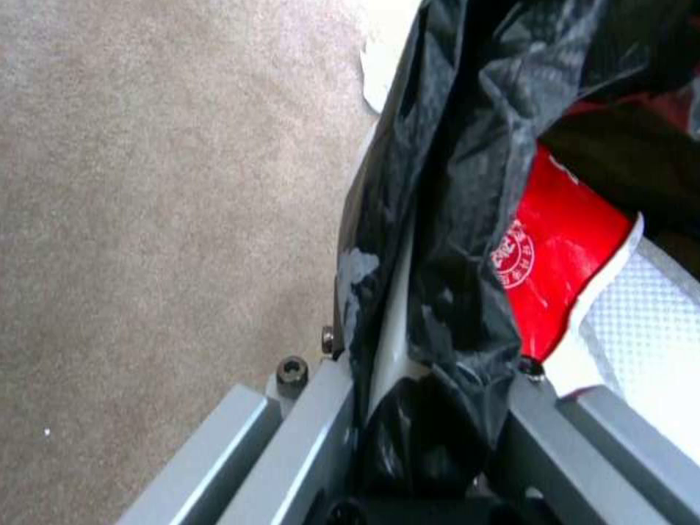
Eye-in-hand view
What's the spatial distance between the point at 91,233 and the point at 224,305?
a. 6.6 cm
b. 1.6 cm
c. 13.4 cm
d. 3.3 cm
c
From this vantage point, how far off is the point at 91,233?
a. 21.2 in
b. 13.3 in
b
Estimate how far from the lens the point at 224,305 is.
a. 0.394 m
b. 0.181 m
a
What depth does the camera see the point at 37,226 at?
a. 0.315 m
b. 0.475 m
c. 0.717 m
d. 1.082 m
a
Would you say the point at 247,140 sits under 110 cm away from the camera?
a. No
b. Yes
b
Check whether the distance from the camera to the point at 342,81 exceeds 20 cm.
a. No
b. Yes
b
